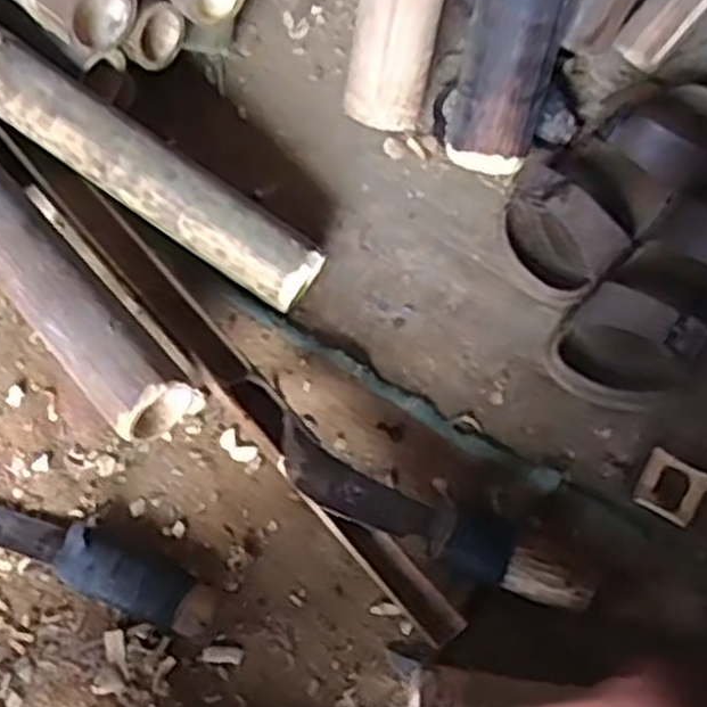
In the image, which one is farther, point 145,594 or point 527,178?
point 527,178

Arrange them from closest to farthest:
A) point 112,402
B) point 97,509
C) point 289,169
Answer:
point 112,402, point 97,509, point 289,169

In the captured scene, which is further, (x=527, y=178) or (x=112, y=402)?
(x=527, y=178)

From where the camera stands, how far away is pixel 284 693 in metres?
0.600

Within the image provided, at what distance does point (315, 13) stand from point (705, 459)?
566mm

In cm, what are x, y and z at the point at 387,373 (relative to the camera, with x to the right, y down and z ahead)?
(2.6, 1.7, 73.0)

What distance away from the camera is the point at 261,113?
85.7cm

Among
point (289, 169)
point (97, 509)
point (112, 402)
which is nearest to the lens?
point (112, 402)

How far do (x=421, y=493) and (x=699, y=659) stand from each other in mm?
218

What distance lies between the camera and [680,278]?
739 mm

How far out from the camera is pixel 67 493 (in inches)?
26.29

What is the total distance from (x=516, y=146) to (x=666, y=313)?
7.73 inches

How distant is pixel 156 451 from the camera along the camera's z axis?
0.690 m

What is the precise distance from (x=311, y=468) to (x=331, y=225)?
0.269 metres

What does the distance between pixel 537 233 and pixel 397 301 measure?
12.8 cm

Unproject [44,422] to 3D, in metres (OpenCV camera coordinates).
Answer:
(-0.249, 0.056, 0.696)

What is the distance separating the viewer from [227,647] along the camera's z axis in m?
0.612

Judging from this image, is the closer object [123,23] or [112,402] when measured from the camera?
[112,402]

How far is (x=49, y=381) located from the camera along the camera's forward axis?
2.342 ft

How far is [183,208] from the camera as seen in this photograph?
70.5 centimetres

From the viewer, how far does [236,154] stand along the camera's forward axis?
843mm

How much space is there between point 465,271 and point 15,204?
37.3 centimetres

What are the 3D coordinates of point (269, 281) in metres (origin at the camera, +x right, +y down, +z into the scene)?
(-0.068, -0.056, 0.710)
